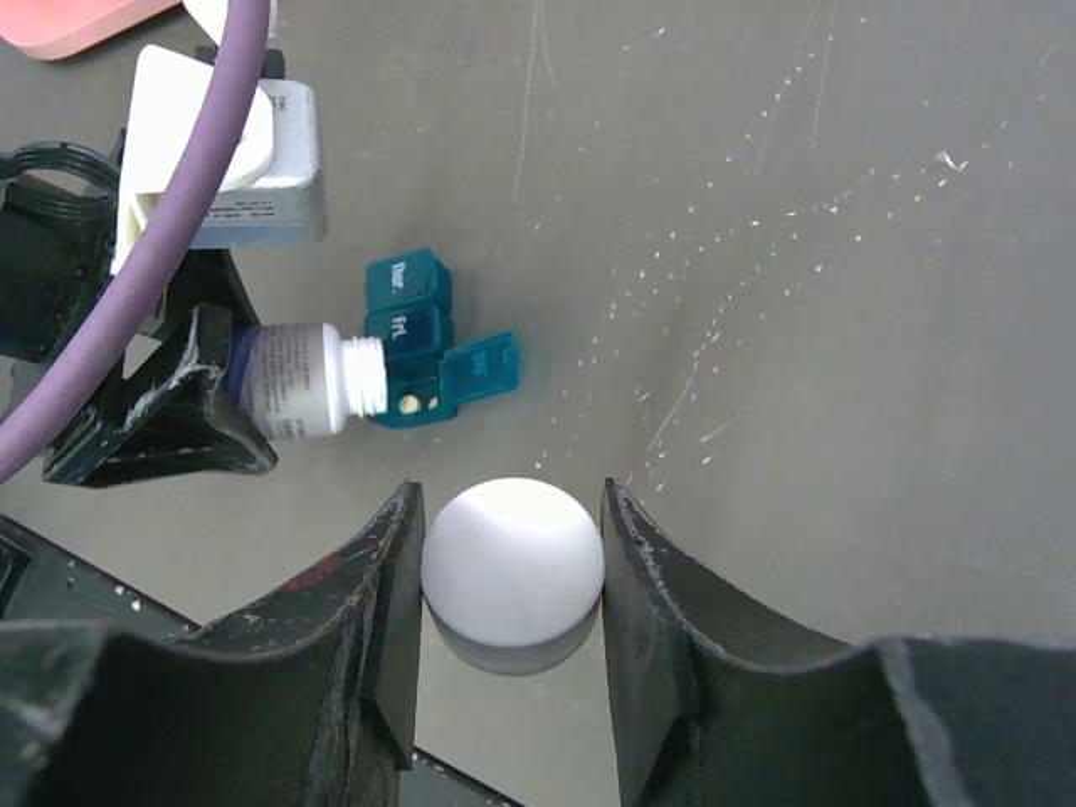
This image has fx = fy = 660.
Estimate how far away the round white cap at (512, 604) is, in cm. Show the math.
True size ≈ 4.1 cm
Endpoints: (512, 478), (512, 675)
Size in pixels = 675 - 478 = 197 px
Depth = focal length · true size / size in pixels = 660 · 4.1 / 197 = 13.7 cm
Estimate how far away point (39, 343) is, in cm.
19.9
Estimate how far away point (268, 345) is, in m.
0.274
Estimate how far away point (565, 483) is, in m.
0.298
